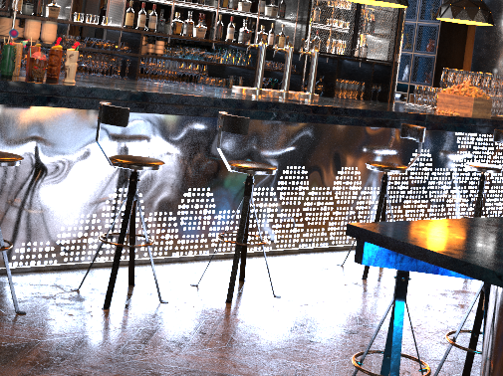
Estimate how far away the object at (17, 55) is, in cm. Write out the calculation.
Opposite edges: (14, 28), (14, 77)
True span ≈ 31.3 cm
Span in pixels = 77 - 28 = 49 px
Focal length ≈ 880 px
Distance = focal length · true span / span in pixels = 880 · 31.3 / 49 = 562.1 cm
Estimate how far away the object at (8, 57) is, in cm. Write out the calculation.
Opposite edges: (11, 40), (6, 77)
True span ≈ 22.6 cm
Span in pixels = √((11 - 6)² + (77 - 40)²) = 37 px
Distance = focal length · true span / span in pixels = 880 · 22.6 / 37 = 537.5 cm
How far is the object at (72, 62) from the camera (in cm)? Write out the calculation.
Opposite edges: (75, 41), (69, 84)
True span ≈ 27.5 cm
Span in pixels = √((75 - 69)² + (84 - 41)²) = 43 px
Distance = focal length · true span / span in pixels = 880 · 27.5 / 43 = 562.8 cm
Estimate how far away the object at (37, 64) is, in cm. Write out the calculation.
Opposite edges: (38, 45), (35, 82)
True span ≈ 22.8 cm
Span in pixels = √((38 - 35)² + (82 - 45)²) = 37 px
Distance = focal length · true span / span in pixels = 880 · 22.8 / 37 = 542.3 cm
